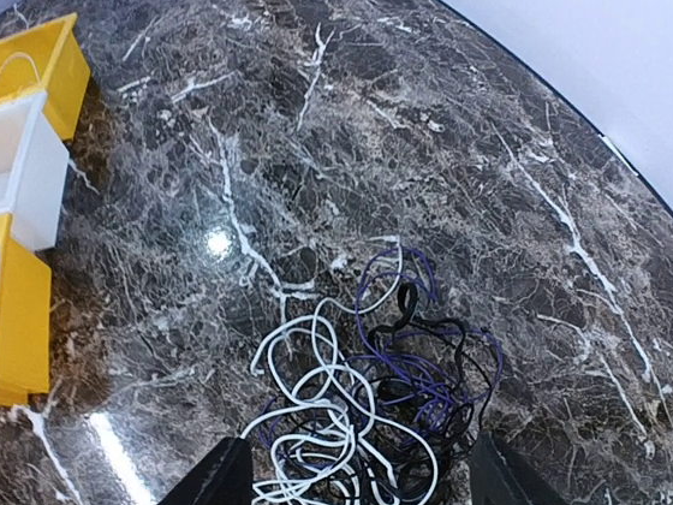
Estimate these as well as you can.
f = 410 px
Input: Distance and direction, both horizontal and vertical, from the gripper's aim to the white bin at (28, 159)? [millimeters] Leave out the unit. Use signs: + is right and down.
Output: (-253, -47)
Input: Depth of the yellow bin at (19, 278) from the viewer? [millimeters] Leave out the unit.
Output: 219
Input: Work out how far left or right the yellow bin at (19, 278) is from the claw. [millimeters] Leave out the unit. Positive means right.
Output: -238
Input: What distance along the pointing axis separates the jaws from the white bin at (28, 159)? [millimeters] Leave out the unit.
Output: 181
